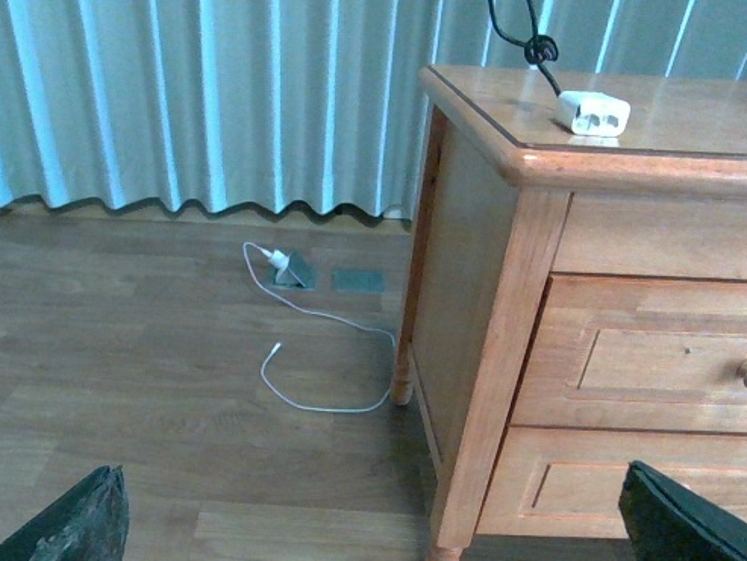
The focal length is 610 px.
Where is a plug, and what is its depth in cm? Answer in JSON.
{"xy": [588, 112], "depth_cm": 42.5}
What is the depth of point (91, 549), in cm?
8.8
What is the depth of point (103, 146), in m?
1.548
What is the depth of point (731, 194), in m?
0.414
